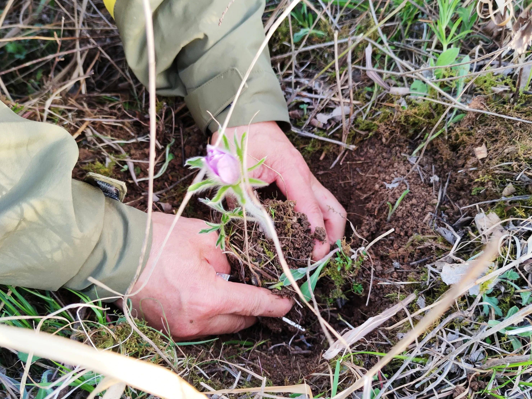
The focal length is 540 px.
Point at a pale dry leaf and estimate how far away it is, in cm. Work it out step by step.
Pixel: (367, 327)
Edge pixels: (323, 356), (465, 272)
Apparent size = √((465 - 323)² + (356 - 272)²) = 165 px
True size ≈ 15.0 cm
Distance from the camera = focal length · true size / apparent size = 540 · 15.0 / 165 = 49.1 cm
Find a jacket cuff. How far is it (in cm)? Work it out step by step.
Pixel: (246, 106)
Edge pixels: (186, 105), (282, 96)
Apparent size = √((282 - 186)² + (105 - 96)²) = 96 px
True size ≈ 10.7 cm
Distance from the camera = focal length · true size / apparent size = 540 · 10.7 / 96 = 60.2 cm
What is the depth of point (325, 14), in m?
0.654
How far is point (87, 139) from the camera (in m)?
0.615
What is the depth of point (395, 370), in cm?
48.6
